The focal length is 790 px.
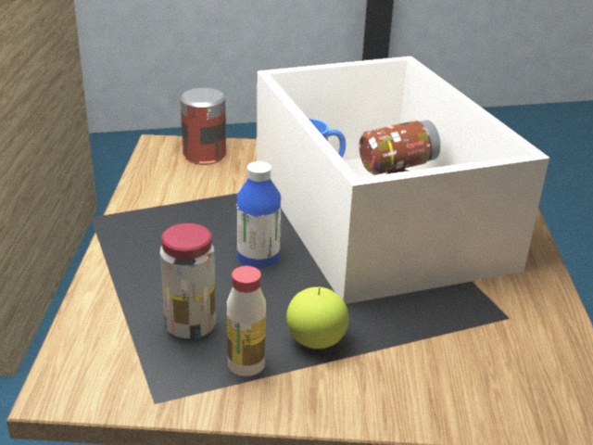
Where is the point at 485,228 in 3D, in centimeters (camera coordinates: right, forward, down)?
(23.8, 100.5, 0.8)

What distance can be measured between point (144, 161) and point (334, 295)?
1.762 ft

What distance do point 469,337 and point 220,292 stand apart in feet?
1.019

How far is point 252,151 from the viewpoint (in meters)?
1.354

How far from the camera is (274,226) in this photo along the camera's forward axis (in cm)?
103.0

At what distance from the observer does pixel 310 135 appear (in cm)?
101.5

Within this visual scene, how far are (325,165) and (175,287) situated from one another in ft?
0.806

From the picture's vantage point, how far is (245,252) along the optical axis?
104.6 centimetres

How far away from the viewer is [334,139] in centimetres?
130.1

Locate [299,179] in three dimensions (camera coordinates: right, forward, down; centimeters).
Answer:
(0.4, 108.5, -5.9)

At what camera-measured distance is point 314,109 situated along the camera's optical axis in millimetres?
1260

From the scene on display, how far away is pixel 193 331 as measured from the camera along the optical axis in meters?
0.910

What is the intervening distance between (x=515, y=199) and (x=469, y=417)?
29.9 centimetres

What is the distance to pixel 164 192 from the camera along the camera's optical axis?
1222 mm

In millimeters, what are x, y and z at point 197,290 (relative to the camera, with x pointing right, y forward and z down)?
(-111, 882, 77)

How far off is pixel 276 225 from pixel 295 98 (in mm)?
287

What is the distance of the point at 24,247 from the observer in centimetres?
208.6

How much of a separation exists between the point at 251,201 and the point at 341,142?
11.45 inches
